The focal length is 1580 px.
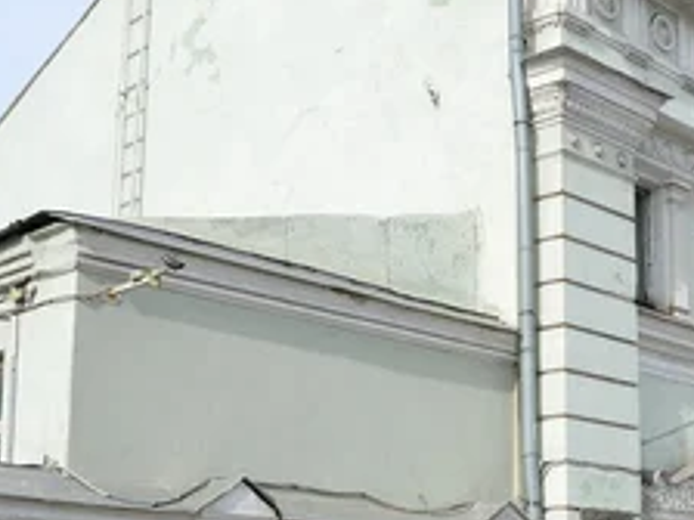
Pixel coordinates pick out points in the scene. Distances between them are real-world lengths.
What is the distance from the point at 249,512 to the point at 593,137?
4704 mm

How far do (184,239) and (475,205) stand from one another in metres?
3.30

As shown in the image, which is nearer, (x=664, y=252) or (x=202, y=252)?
(x=202, y=252)

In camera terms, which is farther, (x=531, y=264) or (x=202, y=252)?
(x=531, y=264)

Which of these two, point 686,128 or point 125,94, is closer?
point 686,128

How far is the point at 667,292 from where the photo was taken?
1357cm

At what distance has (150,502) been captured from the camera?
30.2ft

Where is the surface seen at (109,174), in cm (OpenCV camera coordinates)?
(-245, -87, 1687)

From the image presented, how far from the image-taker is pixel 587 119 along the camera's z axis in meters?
12.5

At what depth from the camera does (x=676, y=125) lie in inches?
534

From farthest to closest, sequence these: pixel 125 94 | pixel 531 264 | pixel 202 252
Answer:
pixel 125 94, pixel 531 264, pixel 202 252

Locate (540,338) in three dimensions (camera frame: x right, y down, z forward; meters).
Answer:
(1.49, 0.60, 12.09)

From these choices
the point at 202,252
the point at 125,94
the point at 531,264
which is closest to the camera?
the point at 202,252

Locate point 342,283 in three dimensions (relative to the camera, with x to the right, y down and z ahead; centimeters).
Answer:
(-3, 16, 1087)

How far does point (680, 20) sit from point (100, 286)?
6494mm

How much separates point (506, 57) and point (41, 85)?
7.52m

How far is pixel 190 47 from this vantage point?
16.1m

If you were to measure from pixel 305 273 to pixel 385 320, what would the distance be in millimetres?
855

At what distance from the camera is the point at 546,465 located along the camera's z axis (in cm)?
1184

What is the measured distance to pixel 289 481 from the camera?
10.5 meters

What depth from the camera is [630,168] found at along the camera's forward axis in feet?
42.5

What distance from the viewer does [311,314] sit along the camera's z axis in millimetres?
10814

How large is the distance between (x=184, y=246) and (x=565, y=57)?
3.74m
